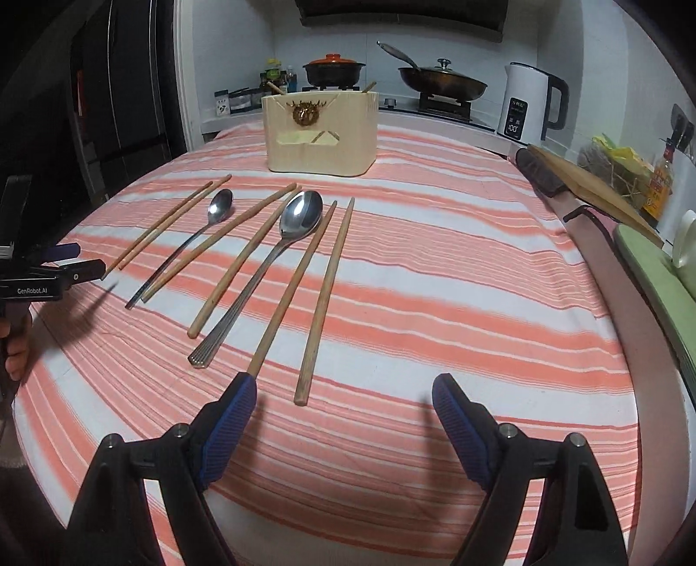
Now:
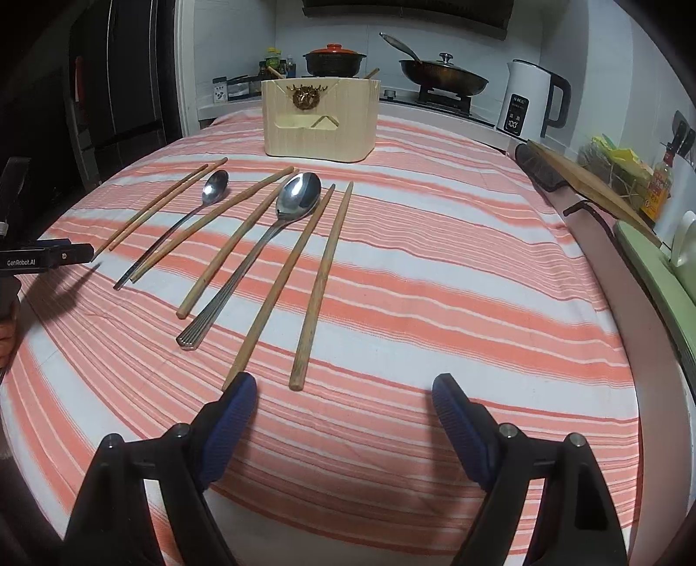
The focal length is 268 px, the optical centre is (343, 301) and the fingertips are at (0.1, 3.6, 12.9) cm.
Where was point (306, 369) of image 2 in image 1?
[310, 385]
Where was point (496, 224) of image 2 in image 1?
[496, 235]
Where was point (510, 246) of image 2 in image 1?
[509, 256]
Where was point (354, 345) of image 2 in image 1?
[355, 362]
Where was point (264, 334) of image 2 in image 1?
[270, 352]
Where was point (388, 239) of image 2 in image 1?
[388, 256]
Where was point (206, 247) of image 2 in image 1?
[214, 268]
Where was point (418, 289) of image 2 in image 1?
[417, 305]
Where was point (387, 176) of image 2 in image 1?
[388, 190]
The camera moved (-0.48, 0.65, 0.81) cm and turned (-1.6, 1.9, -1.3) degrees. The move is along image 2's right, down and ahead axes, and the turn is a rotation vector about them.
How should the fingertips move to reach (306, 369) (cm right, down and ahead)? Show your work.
Same point in image 1: (310, 385)
Lens distortion: small
Without the rotation = (310, 385) rotated by (1.6, -1.9, 1.3) degrees = (299, 376)
Parallax in x = 299 - 306 = -7 px, too small to triangulate
Estimated depth ~ 12.6 cm
Right of the camera = (x - centre x) * depth / focal length = (306 - 343) * 12.6 / 268 = -1.7 cm
Down from the camera = (y - centre y) * depth / focal length = (369 - 301) * 12.6 / 268 = 3.2 cm
Offset = (right, down, depth) - fingertips = (-1.7, 3.2, 12.6) - (0.1, 3.6, 12.9) = (-1.8, -0.4, -0.3) cm
Is that point where the fingertips would close? yes
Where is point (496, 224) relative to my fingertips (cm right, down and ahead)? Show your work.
Same point in image 1: (496, 235)
Lens distortion: too large to triangulate
Estimated depth ~ 23.1 cm
Right of the camera ~ 15.4 cm
Down from the camera ~ -7.7 cm
Offset = (right, down, depth) - fingertips = (15.4, -7.7, 23.1) - (0.1, 3.6, 12.9) = (15.3, -11.3, 10.2) cm
Is that point where the fingertips would close? no
